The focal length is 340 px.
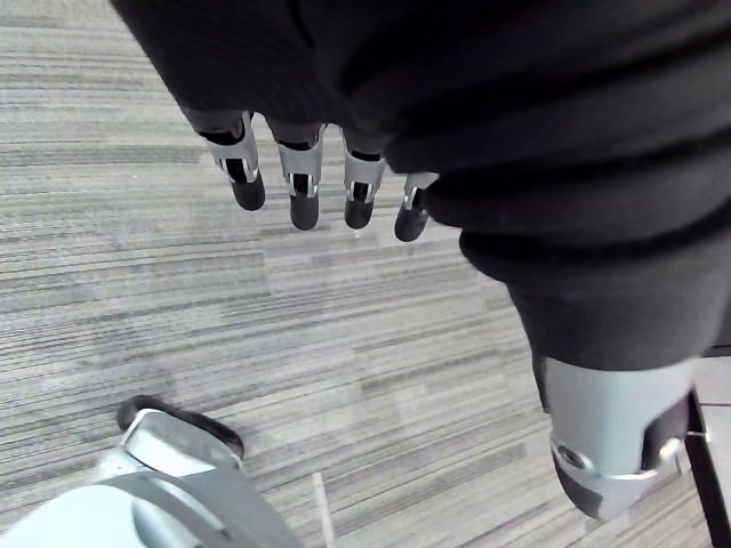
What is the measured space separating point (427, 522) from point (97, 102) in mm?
896

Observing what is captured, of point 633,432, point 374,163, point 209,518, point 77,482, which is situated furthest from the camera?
point 77,482

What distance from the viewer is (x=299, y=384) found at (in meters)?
0.579

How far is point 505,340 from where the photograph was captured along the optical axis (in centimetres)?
73.3

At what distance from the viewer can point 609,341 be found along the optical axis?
7.0 cm

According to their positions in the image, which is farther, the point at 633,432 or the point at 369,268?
the point at 369,268

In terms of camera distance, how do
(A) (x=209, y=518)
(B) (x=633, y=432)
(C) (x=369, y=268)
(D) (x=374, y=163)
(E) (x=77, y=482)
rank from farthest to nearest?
(C) (x=369, y=268)
(E) (x=77, y=482)
(A) (x=209, y=518)
(D) (x=374, y=163)
(B) (x=633, y=432)

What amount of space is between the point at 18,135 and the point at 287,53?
0.719 meters

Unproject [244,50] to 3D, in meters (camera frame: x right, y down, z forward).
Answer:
(-0.025, -0.044, 0.066)

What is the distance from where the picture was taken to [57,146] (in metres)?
0.535

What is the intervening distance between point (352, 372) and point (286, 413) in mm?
127

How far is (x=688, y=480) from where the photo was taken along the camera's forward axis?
2.712 ft

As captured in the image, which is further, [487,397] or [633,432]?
[487,397]

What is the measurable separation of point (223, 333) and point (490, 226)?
56.4 cm

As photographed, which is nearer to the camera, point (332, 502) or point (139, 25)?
point (139, 25)

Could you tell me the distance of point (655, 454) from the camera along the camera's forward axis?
96mm

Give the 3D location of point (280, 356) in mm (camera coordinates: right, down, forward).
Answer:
(-157, 120, 577)

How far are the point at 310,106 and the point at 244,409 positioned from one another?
0.555 meters

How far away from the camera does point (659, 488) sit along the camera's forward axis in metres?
0.791

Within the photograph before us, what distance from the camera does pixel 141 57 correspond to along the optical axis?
600mm

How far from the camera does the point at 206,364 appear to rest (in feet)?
1.771

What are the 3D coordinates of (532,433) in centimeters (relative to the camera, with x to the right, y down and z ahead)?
(32.3, 30.3, 70.8)

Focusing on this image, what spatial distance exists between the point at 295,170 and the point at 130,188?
543mm
